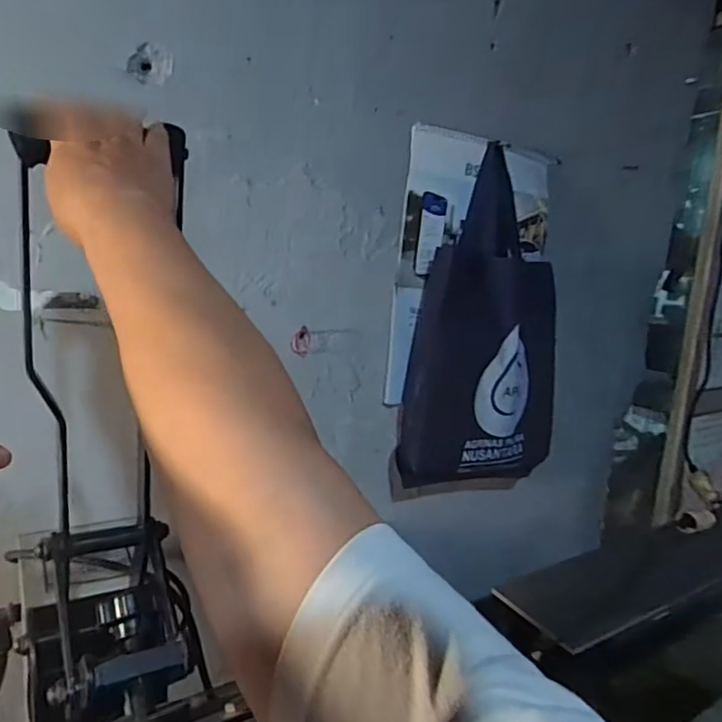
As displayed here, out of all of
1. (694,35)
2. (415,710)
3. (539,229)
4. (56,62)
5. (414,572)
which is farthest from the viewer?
(694,35)

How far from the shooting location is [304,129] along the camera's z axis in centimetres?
80.0

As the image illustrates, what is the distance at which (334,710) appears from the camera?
192 mm

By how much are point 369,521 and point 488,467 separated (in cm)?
76.1

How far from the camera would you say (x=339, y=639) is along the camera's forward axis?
200 mm

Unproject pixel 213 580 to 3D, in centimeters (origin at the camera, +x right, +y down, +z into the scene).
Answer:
(-5.9, 8.8, 23.4)

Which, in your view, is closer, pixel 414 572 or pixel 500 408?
pixel 414 572

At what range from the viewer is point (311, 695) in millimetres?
196

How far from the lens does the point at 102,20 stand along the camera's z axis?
0.654m

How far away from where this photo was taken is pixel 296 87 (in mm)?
780

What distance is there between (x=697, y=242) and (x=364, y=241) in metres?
0.849

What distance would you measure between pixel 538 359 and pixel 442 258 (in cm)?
23.0

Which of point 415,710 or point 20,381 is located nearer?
point 415,710

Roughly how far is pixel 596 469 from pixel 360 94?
40.25 inches

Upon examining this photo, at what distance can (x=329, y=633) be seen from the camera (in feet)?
0.661

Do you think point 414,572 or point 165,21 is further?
point 165,21

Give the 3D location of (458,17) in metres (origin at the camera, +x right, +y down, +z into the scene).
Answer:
(0.150, -0.536, 0.942)

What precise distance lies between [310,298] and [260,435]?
0.632 metres

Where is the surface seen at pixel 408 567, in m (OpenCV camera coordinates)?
(0.018, 0.079, 0.227)

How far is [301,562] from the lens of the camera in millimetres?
217

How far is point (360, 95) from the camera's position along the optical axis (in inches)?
33.03

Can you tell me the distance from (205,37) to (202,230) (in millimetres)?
225

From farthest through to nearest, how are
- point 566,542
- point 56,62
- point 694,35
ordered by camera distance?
point 566,542
point 694,35
point 56,62
